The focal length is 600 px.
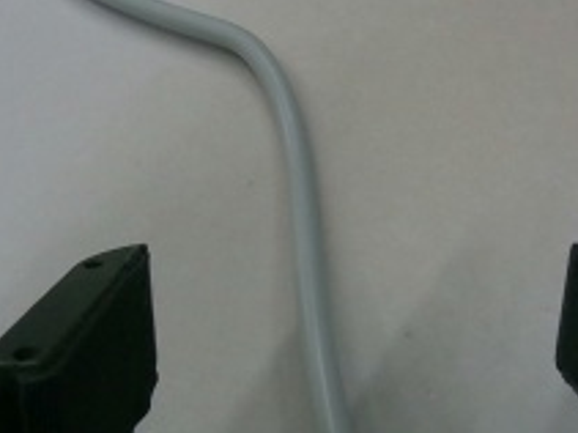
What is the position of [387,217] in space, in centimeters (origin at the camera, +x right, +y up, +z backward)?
(2.5, 0.0, -15.2)

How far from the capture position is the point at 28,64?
19.3 centimetres

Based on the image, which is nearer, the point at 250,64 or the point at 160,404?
the point at 160,404

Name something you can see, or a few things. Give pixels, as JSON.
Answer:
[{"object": "cable", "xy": [299, 184]}]

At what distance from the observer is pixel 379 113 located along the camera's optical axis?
0.168 m

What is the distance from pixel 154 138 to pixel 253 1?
58 mm

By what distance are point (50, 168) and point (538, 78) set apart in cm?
14.1

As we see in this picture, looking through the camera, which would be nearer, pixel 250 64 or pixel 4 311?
pixel 4 311

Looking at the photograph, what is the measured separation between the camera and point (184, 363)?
141mm

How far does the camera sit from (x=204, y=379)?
0.139m

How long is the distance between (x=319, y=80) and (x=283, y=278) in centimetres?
6.2

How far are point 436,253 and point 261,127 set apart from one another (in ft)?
0.201

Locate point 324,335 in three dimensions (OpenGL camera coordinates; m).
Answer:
(0.008, -0.028, -0.139)

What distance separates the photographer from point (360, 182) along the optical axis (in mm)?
158

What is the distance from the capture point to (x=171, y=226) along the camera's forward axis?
15.9 centimetres

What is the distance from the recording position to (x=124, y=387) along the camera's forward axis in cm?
8.3

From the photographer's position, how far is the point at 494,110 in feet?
0.536
